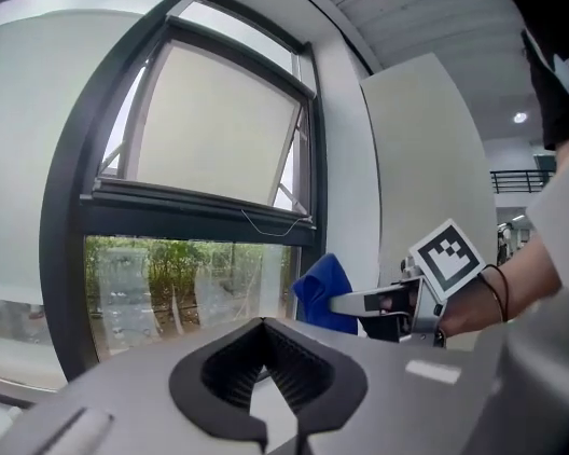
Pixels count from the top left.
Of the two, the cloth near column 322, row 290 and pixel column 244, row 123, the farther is pixel column 244, row 123.
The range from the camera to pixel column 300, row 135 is 88 cm.
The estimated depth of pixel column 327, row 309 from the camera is 21 cm.
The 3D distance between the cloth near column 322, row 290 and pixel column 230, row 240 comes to 37 cm.
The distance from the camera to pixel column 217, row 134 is 67 cm.
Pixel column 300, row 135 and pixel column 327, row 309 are 93 cm apart.
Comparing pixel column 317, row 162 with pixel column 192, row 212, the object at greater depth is pixel column 317, row 162.
